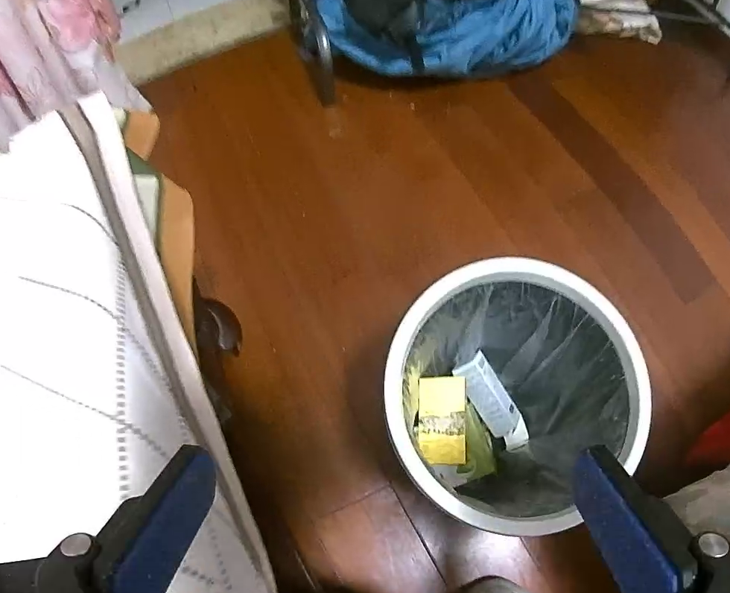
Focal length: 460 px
* **Distance (the tablecloth at x=38, y=289, the trash bin at x=638, y=360):** 48.4 centimetres
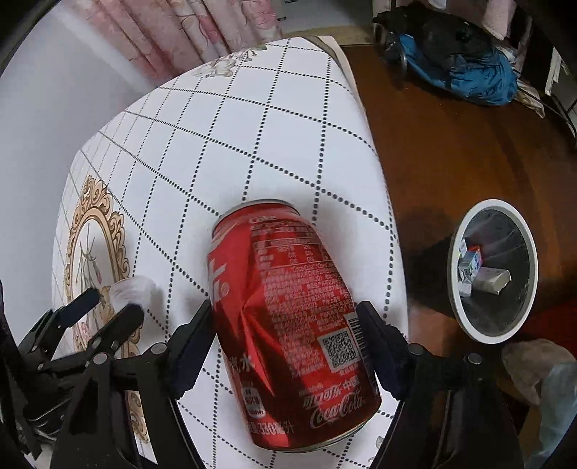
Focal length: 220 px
* **Distance (the spot at x=186, y=217, the dented red Coca-Cola can at x=288, y=317):** 13.8 centimetres
